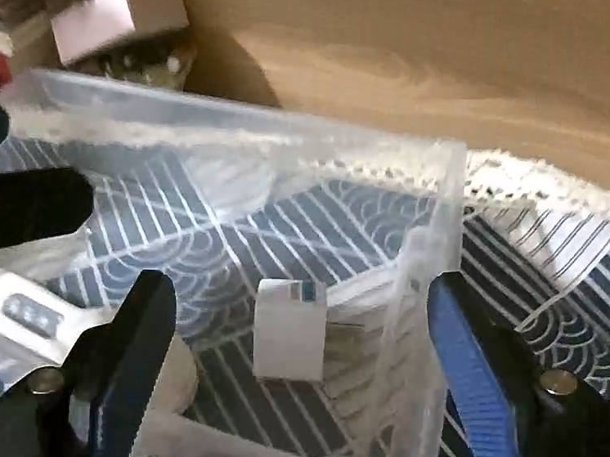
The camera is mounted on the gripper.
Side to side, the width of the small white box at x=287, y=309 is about 3.0 centimeters.
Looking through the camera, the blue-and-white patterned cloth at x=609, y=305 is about 23.7 centimeters away.
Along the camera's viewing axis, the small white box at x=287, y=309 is 19.7 centimeters out.
